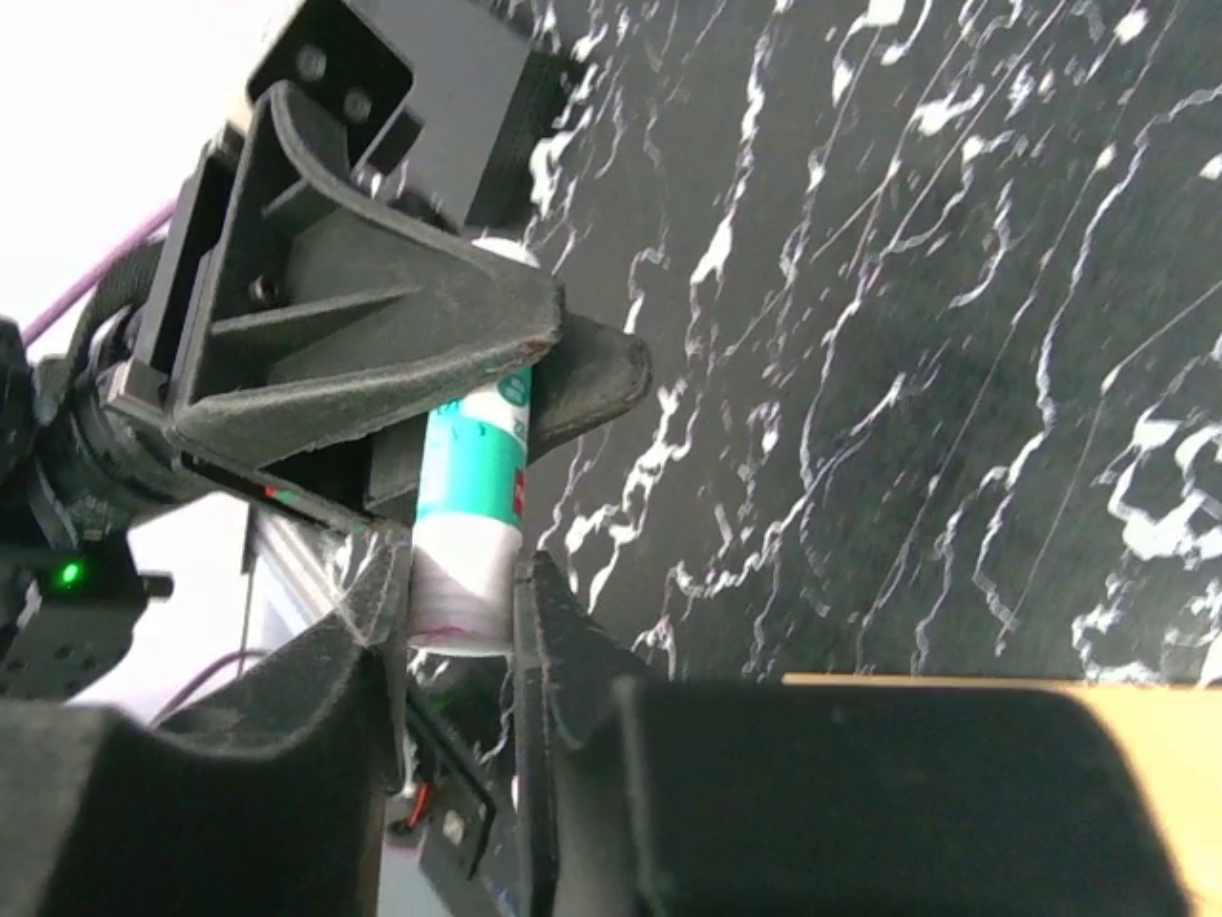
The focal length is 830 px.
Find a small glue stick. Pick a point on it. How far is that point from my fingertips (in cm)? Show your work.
Where the fingertips would meet: at (467, 565), depth: about 14.9 cm
Small glue stick: at (472, 459), depth: about 15.1 cm
Ahead = object depth - fingertip depth = 15.1 - 14.9 = 0.2 cm
Right of the fingertips: about 0.1 cm
Down from the fingertips: about -1.9 cm
Total distance = sqrt(ahead^2 + right^2 + down^2) = sqrt(0.2^2 + 0.1^2 + (-1.9)^2) = 1.9 cm
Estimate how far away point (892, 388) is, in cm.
30.1
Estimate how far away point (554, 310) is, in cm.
14.0
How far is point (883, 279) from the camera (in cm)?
30.0
